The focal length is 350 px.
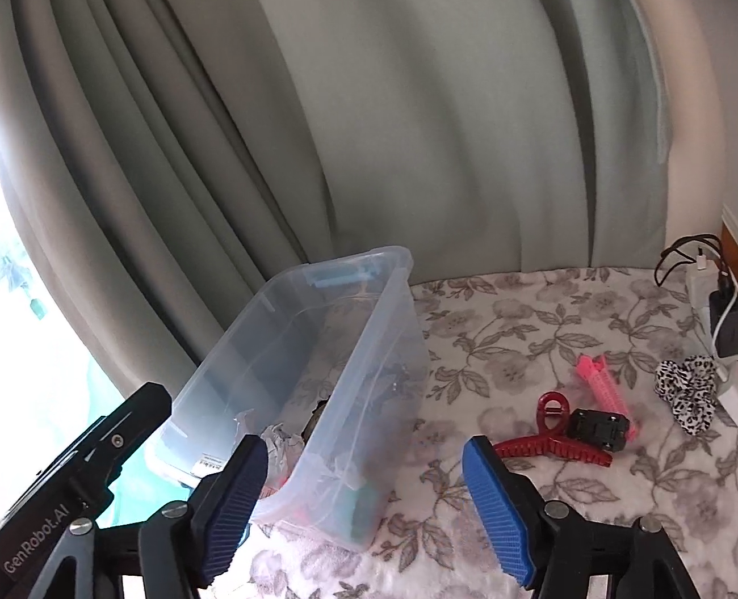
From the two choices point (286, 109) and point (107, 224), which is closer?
point (107, 224)

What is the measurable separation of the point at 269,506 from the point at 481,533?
19.2 cm

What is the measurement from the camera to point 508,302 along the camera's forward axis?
47.6 centimetres

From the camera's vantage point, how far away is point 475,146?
41.1 cm

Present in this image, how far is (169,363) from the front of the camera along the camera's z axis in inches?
13.85

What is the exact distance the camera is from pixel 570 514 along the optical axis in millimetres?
64

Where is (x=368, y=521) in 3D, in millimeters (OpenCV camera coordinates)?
(1, 200, 270)

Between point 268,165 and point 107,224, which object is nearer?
point 107,224

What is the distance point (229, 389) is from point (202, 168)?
0.34 meters

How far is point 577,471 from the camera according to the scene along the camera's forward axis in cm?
24.9

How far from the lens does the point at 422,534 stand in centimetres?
26.4

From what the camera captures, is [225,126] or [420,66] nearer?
[420,66]

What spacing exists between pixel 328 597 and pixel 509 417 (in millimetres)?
260

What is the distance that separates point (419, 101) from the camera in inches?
14.88

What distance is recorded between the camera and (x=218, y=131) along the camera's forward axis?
0.45 m

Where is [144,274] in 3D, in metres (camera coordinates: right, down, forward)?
(-0.260, -0.037, 0.346)

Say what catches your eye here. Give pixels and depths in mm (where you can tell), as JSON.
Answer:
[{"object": "tangled black clip", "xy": [598, 427], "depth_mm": 245}, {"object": "floral cloth", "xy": [554, 316], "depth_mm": 419}, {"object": "container", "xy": [384, 344]}]

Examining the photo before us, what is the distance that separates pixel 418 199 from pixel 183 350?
0.37 metres
